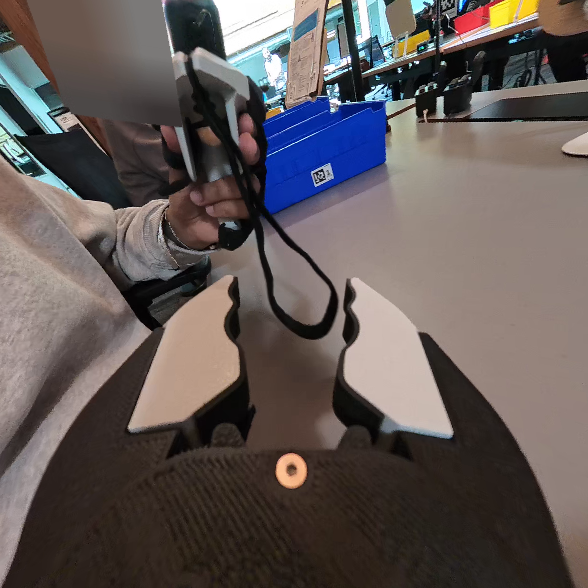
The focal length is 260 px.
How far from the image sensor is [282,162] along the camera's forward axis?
458 mm

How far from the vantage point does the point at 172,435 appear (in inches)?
2.38

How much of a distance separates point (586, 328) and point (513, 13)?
2360mm

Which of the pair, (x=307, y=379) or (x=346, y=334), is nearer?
(x=346, y=334)

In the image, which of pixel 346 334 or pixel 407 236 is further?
pixel 407 236

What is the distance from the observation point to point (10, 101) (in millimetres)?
3745

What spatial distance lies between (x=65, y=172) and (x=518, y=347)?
134.4 cm

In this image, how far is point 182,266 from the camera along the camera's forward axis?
38.6cm

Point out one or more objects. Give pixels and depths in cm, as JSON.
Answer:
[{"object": "black strap", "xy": [298, 285], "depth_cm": 31.5}, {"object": "blue bin", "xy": [325, 152], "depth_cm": 46.9}]

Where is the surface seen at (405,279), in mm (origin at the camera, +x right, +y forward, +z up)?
(112, 259, 15)

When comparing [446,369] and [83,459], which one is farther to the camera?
[446,369]

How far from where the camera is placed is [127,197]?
1.13m

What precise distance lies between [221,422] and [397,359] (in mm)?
56

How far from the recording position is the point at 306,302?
28.6 centimetres

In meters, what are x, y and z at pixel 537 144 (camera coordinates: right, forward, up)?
(0.342, 0.361, 0.210)

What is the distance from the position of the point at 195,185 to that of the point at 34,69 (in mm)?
6928

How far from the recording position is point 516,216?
0.27m

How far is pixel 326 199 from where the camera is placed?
1.584 feet
